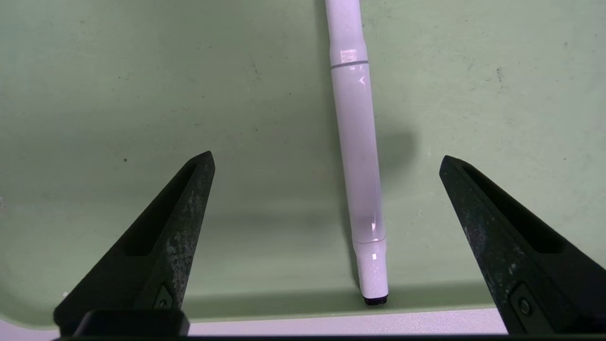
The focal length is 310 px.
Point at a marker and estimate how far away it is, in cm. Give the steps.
Pixel: (357, 156)
Opposite edges: (341, 153), (376, 149)
Span in the image = sqrt((376 - 341)**2 + (153 - 149)**2) = 35 px
True span ~ 1.6 cm
Depth = focal length * true span / span in the image = 310 * 1.6 / 35 = 14.2 cm
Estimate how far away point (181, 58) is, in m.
0.14
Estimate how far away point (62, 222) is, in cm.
16.0
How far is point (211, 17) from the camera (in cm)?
13.6
